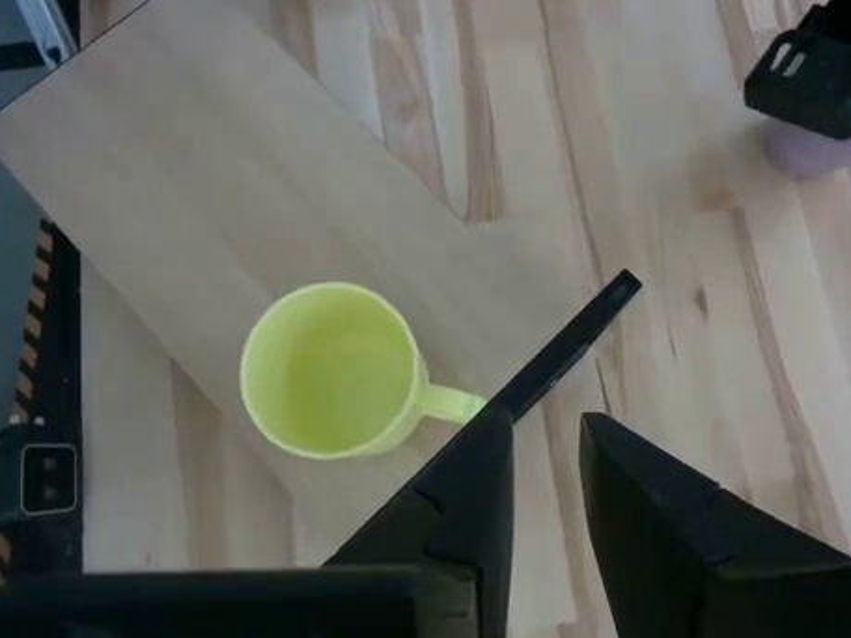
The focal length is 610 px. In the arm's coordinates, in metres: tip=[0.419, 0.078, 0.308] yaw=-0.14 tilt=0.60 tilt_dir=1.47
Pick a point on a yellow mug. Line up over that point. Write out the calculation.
Yellow mug: pixel (338, 390)
Spot straight below the gripper: (535, 472)
Offset right in the image ≈ -0.119 m
Offset up in the image ≈ 0.047 m
Image right, in the arm's axes = (cos(yaw), sin(yaw)) = (cos(-0.14), sin(-0.14)) = (0.990, -0.140)
Image up, in the arm's axes = (-sin(yaw), cos(yaw)) = (0.140, 0.990)
Move = offset right × image right + offset up × image up = -0.119 × (0.990, -0.140) + 0.047 × (0.140, 0.990) = (-0.111, 0.063) m
New position = tip + move = (0.419, 0.078) + (-0.111, 0.063) = (0.308, 0.141) m
Length of the move = √((-0.111)² + 0.063²) = 0.128 m
Lined up before moving (within 0.02 m)? 0.128 ≥ 0.02, so no
